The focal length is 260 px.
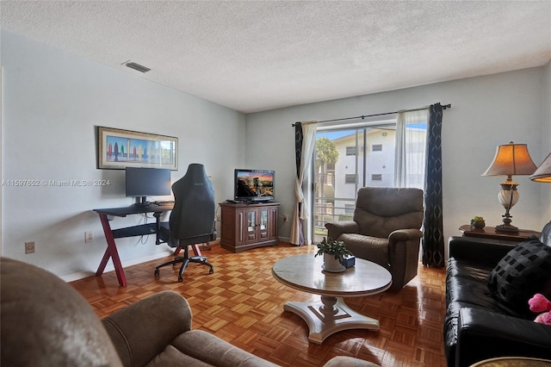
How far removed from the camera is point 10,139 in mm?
2346

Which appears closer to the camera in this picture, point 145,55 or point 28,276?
point 28,276

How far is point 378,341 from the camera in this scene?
172 cm

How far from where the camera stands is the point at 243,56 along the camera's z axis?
8.91 ft

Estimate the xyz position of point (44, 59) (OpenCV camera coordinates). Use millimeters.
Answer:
(-2234, -1194, 2535)

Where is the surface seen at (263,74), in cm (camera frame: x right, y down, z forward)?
(-14, -133, 319)

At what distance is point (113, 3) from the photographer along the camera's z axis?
6.31ft

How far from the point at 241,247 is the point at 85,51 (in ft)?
9.79

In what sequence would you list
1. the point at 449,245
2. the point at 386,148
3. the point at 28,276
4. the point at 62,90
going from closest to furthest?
the point at 28,276
the point at 449,245
the point at 62,90
the point at 386,148

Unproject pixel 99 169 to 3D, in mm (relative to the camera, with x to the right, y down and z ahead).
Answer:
(-2001, -161, 2982)

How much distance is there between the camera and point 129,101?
10.6 ft

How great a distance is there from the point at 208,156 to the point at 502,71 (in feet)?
13.2

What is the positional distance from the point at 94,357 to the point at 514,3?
9.60 ft

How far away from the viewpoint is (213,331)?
1.83 meters

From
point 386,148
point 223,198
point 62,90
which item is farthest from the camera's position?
point 223,198

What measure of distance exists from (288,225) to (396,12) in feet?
11.1

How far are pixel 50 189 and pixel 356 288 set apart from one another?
2963 mm

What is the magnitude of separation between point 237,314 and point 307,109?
3.42 m

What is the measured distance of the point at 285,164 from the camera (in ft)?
15.4

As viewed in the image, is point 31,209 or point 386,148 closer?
point 31,209

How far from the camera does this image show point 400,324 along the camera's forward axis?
6.34ft

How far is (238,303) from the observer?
225cm

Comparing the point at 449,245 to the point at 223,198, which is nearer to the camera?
the point at 449,245
